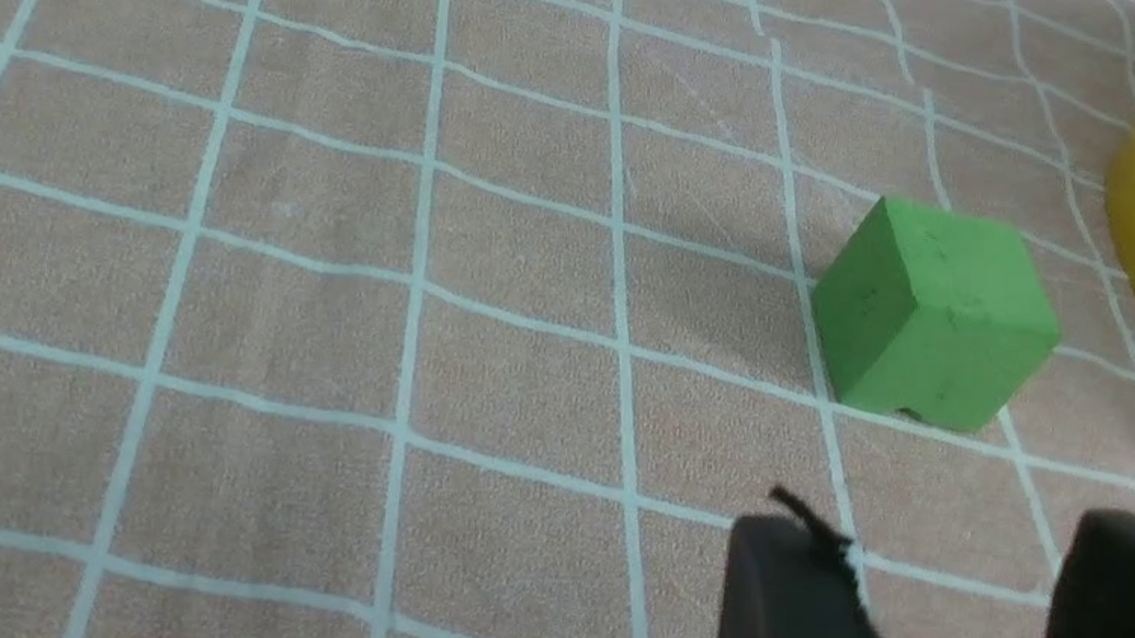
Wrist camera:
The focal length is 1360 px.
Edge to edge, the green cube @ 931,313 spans 2.1 inches.
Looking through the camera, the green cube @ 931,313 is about 10.8 inches away.
